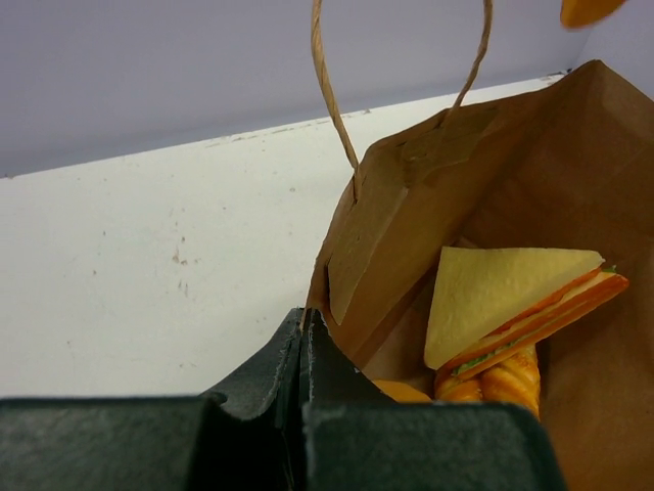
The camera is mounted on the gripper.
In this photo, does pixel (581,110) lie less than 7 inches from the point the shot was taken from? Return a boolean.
False
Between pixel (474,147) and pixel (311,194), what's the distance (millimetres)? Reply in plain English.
Straight-line distance, pixel (474,147) to pixel (311,194): 342 millimetres.
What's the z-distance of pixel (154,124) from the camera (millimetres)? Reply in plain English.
In this image, the depth of pixel (154,124) is roughly 621 millimetres.
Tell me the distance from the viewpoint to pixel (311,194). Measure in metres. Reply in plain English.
The depth of pixel (311,194) is 0.563 metres.
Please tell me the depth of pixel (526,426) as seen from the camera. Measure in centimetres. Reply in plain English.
Pixel (526,426) has a depth from the camera of 3.3 centimetres.
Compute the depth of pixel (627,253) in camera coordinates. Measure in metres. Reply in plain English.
From the lens, pixel (627,253) is about 0.276 metres away.
